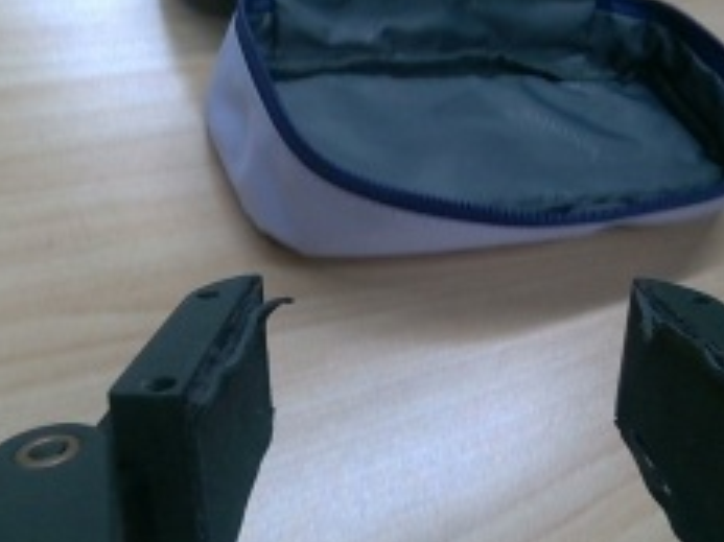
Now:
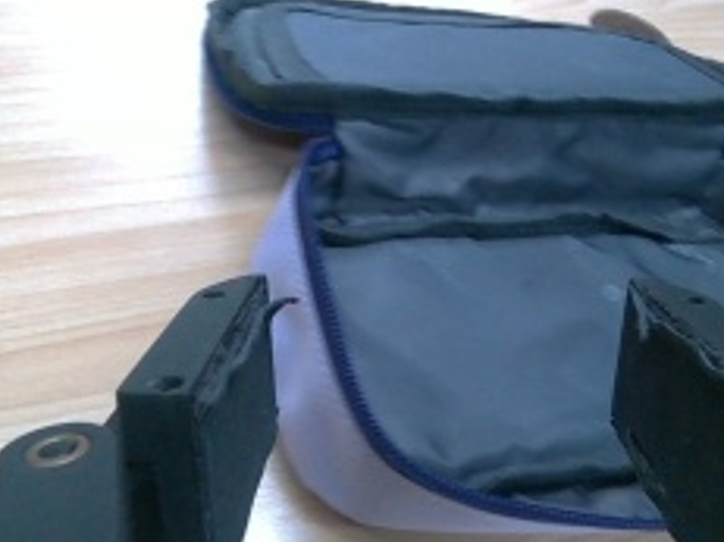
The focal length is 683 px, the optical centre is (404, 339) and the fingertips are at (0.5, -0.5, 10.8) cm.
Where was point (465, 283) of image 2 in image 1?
[385, 105]
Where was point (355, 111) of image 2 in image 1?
out of view
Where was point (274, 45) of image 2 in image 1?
out of view
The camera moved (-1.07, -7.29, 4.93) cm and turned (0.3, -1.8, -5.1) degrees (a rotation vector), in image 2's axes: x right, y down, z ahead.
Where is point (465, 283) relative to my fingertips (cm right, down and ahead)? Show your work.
Same point in image 1: (385, 105)
Lens distortion: small
Without the rotation = (385, 105) rotated by (-0.3, 1.8, 5.1) degrees = (427, 109)
Parallax in y = 109 − 283 = -174 px
Pixels from centre = 109 − 339 = -230 px
Depth = (focal length × move down − pixels from centre × move ahead) ÷ parallax = (683 × (-7.29) − (-230) × 4.93) ÷ (-174) = (-4979.07 − (-1133.9)) ÷ (-174) = -3845.17 ÷ (-174) = 22.1 cm
Right of the camera = (x − centre x) × depth ÷ focal length = (465 − 404) × 22.1 ÷ 683 = 2.0 cm
Down from the camera = (y − centre y) × depth ÷ focal length = (283 − 339) × 22.1 ÷ 683 = -1.8 cm
Offset = (right, down, depth) − fingertips = (2.0, -1.8, 22.1) − (0.5, -0.5, 10.8) = (1.5, -1.3, 11.3) cm
Would closing now pinch that exact spot? no
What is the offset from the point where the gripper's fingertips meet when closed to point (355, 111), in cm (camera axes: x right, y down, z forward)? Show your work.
Same point in image 1: out of view, so can't triangulate
Estimated depth ≈ 21.3 cm
Right of the camera = (x − centre x) × depth ÷ focal length = (355 − 404) × 21.3 ÷ 683 = -1.5 cm
Down from the camera = (y − centre y) × depth ÷ focal length = (111 − 339) × 21.3 ÷ 683 = -7.1 cm
Offset = (right, down, depth) − fingertips = (-1.5, -7.1, 21.3) − (0.5, -0.5, 10.8) = (-2.0, -6.6, 10.5) cm
Would closing now pinch that exact spot? no
